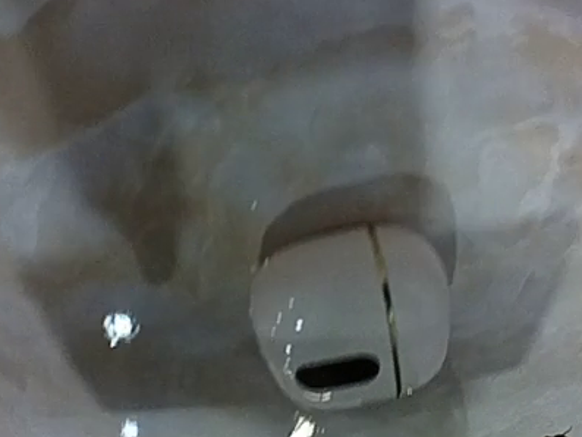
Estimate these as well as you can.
The white charging case — how wide is it in reality? -> 4.4 cm
From this vantage point, how far off is the white charging case? -> 10.1 cm
